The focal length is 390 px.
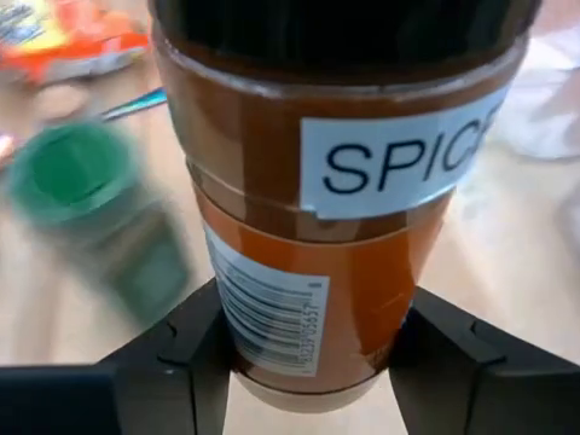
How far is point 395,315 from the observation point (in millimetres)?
73

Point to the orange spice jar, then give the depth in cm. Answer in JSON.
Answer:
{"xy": [342, 207], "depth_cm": 4.7}

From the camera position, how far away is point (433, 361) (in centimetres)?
7.4

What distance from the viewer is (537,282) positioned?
0.23 meters

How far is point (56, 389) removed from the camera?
0.108 ft

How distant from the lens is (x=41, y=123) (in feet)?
0.69

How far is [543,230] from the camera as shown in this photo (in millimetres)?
248

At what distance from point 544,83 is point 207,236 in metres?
0.36

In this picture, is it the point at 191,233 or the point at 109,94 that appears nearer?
the point at 191,233

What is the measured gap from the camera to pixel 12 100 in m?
0.29

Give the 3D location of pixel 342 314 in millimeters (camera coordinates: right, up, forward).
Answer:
(8, -16, 63)

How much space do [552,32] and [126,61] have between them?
380mm

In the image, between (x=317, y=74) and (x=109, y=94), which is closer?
(x=317, y=74)

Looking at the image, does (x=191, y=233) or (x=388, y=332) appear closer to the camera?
(x=388, y=332)

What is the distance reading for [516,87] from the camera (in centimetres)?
32.3

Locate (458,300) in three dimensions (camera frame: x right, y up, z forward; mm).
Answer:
(93, -46, 220)

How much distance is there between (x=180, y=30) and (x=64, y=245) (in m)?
0.11

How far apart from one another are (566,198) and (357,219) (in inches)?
10.77
